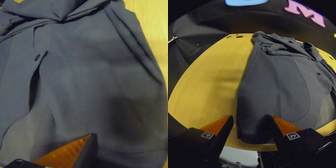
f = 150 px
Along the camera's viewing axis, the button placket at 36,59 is 0.235 m out.
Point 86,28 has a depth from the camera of 0.242 m.
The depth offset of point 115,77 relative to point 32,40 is -0.091 m.
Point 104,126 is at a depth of 0.148 m.
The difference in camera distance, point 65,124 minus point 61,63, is -0.050 m.
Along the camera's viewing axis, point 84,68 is 0.195 m out.
